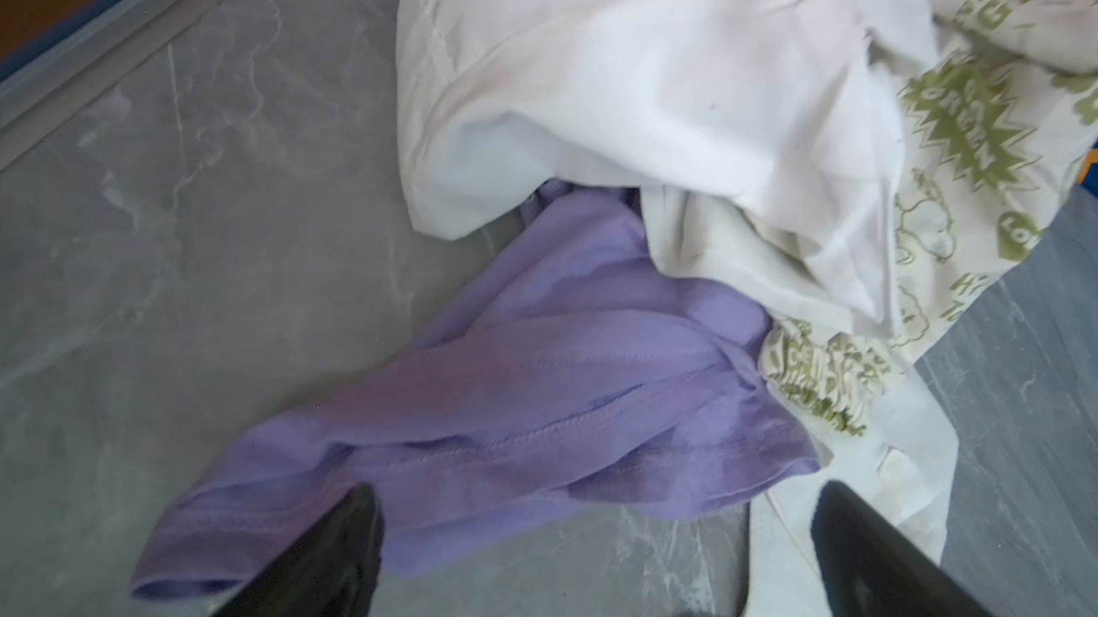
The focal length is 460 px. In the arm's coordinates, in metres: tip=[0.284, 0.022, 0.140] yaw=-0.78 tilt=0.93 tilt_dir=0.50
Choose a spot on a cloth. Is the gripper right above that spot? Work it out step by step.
Cloth: at (574, 393)
Going straight down, the gripper lands at: (512, 490)
Error right in the picture ≈ 0.022 m
Error up in the picture ≈ 0.033 m
Picture right, in the arm's axes = (cos(yaw), sin(yaw)) = (cos(-0.78), sin(-0.78)) = (0.711, -0.703)
Picture up, in the arm's axes = (-sin(yaw), cos(yaw)) = (0.703, 0.711)
Move = error right × picture right + error up × picture up = 0.022 × (0.711, -0.703) + 0.033 × (0.703, 0.711) = (0.039, 0.008) m
Target = tip + move = (0.284, 0.022) + (0.039, 0.008) = (0.323, 0.030) m
Distance to move = √(0.039² + 0.008²) = 0.040 m
Lined up (within 0.02 m)? 0.040 ≥ 0.02, so no
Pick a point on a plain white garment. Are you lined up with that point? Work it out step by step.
Plain white garment: at (896, 464)
Going straight down, the gripper lands at: (512, 490)
Error right in the picture ≈ 0.224 m
Error up in the picture ≈ 0.005 m
Picture right, in the arm's axes = (cos(yaw), sin(yaw)) = (cos(-0.78), sin(-0.78)) = (0.711, -0.703)
Picture up, in the arm's axes = (-sin(yaw), cos(yaw)) = (0.703, 0.711)
Move = error right × picture right + error up × picture up = 0.224 × (0.711, -0.703) + 0.005 × (0.703, 0.711) = (0.163, -0.154) m
Target = tip + move = (0.284, 0.022) + (0.163, -0.154) = (0.447, -0.132) m
Distance to move = √(0.163² + (-0.154)²) = 0.224 m
Lined up (within 0.02 m)? 0.224 ≥ 0.02, so no
